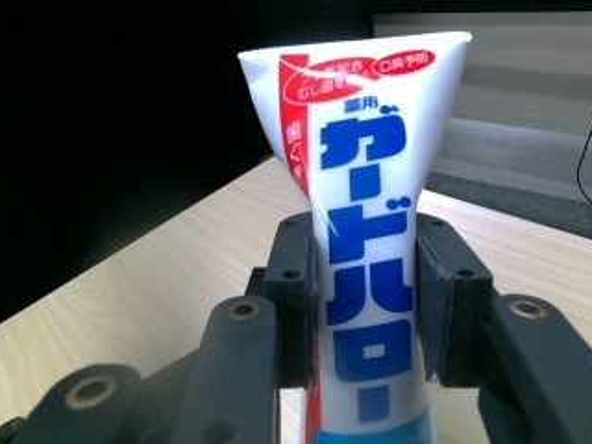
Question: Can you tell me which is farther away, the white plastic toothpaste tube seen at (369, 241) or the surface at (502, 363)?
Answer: The white plastic toothpaste tube seen at (369, 241)

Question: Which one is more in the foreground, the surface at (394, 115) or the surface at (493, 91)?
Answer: The surface at (394, 115)

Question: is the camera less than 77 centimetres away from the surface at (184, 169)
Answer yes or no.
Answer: No

